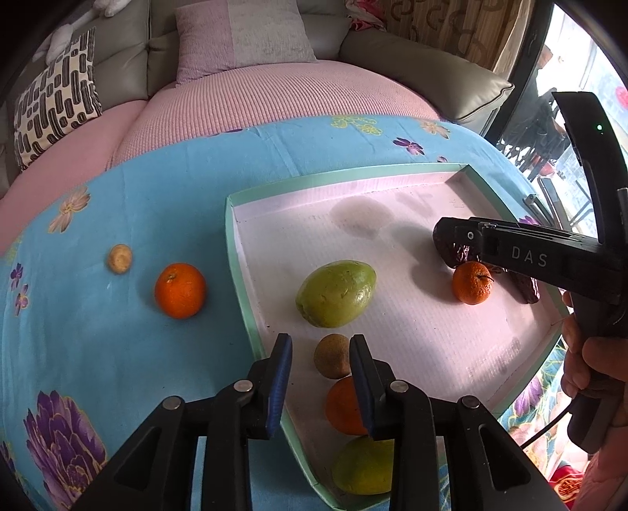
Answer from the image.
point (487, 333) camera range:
167 mm
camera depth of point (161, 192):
206 mm
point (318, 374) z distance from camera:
144 mm
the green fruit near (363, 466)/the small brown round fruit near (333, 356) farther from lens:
the small brown round fruit
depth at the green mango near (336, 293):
132 mm
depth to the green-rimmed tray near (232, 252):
148 mm
